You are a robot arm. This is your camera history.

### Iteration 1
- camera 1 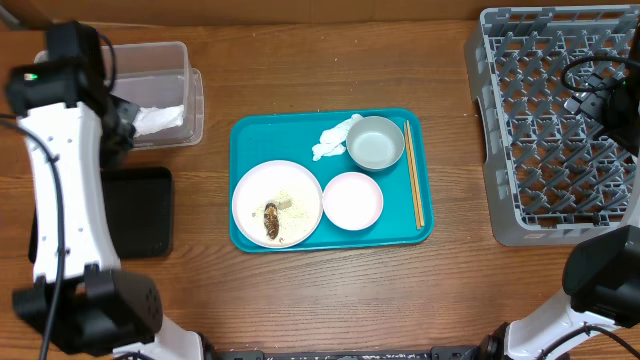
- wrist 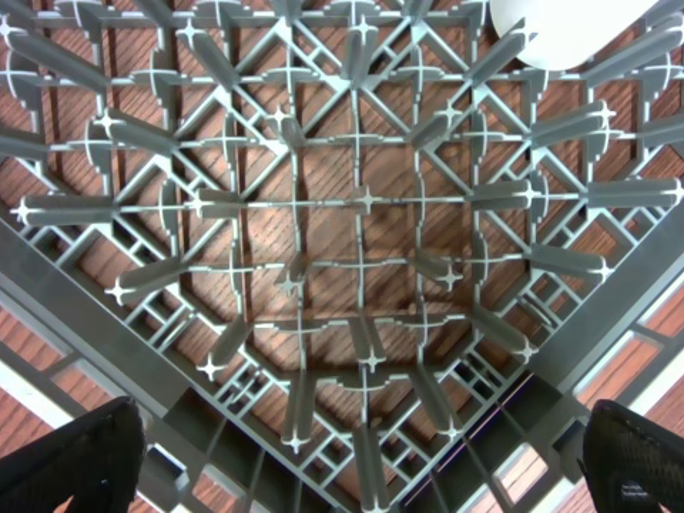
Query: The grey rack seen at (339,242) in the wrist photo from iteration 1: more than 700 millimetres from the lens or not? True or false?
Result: False.

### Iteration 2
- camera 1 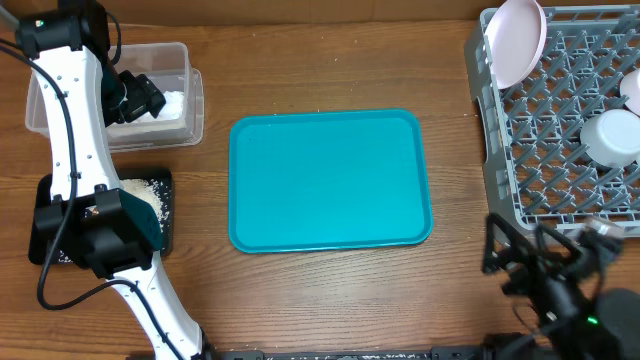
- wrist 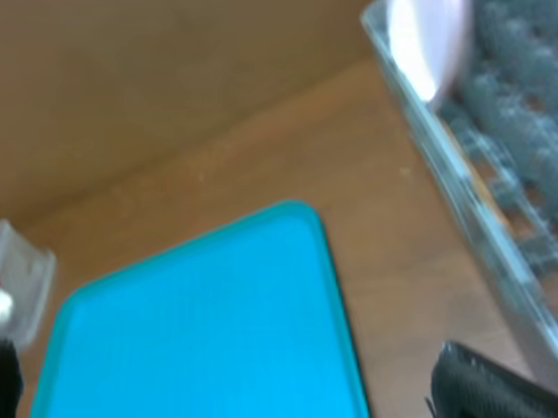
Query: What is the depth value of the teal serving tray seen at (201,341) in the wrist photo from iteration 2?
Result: 482 millimetres.
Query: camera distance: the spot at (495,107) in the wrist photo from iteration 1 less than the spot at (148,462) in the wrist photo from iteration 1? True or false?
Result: False.
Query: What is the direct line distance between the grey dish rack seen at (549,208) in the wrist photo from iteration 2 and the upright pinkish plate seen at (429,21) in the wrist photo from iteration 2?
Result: 240 millimetres.
